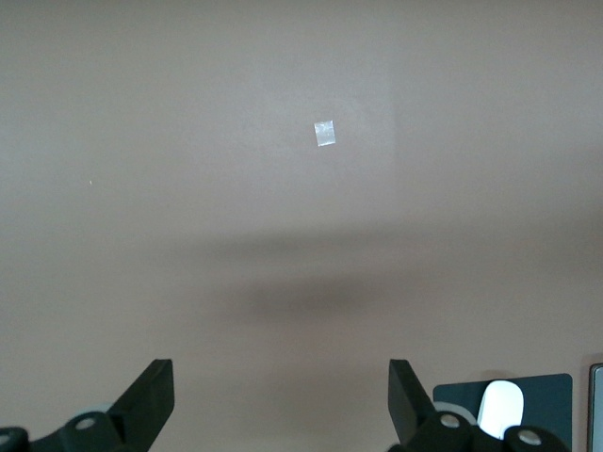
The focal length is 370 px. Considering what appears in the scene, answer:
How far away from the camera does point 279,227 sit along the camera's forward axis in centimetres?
50.7

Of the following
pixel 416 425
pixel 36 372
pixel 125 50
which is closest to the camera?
pixel 416 425

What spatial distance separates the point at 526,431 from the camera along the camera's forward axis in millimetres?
97

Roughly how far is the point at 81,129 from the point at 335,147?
344 mm

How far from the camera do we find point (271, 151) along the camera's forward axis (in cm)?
49.1

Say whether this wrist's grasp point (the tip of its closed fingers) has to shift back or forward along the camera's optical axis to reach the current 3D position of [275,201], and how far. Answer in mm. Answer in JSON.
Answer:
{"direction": "forward", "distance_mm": 337}

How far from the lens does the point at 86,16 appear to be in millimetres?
465

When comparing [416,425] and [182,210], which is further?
[182,210]

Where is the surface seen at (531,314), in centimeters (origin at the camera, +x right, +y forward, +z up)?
(32.8, 52.3, -12.1)

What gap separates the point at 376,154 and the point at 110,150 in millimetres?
360

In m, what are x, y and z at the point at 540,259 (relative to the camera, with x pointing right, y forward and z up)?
(0.332, 0.510, -0.041)

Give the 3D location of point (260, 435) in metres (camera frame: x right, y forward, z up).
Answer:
(-0.068, 0.559, -0.317)

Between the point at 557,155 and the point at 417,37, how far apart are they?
0.804ft

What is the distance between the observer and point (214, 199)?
0.50 m

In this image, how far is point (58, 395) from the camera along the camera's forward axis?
553 millimetres

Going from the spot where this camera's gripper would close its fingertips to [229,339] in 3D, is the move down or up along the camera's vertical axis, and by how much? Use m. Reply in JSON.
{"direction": "down", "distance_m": 0.098}

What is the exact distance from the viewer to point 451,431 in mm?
99

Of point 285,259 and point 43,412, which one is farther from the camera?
point 43,412

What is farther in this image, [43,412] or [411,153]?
[43,412]

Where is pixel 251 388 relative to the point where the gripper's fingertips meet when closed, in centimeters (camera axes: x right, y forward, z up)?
(-7.0, 38.3, -17.6)

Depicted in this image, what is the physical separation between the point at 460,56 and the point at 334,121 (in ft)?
0.59

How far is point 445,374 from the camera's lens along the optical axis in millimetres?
539

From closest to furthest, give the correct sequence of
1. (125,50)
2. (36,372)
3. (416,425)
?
(416,425) → (125,50) → (36,372)

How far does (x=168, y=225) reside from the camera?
0.51 metres

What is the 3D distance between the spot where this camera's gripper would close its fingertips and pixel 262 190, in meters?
0.36

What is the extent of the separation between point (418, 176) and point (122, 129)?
404mm

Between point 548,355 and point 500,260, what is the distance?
16.6 cm
